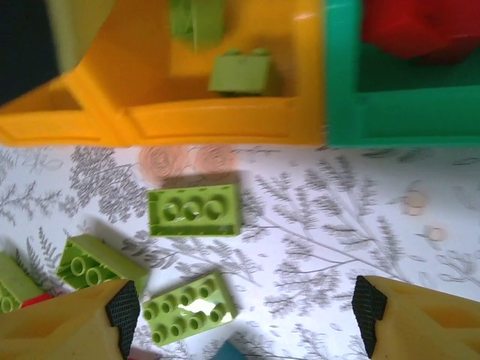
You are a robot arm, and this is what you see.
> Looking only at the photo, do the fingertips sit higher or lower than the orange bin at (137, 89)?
lower
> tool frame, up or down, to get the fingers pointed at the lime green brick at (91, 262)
down
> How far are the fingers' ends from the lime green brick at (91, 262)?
around 0.164 m
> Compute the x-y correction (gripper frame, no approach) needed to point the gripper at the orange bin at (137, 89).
0.063 m left and 0.047 m up
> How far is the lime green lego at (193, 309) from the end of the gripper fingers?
around 0.114 m
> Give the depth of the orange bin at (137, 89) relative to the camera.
around 0.175 m
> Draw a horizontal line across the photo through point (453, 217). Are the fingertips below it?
yes
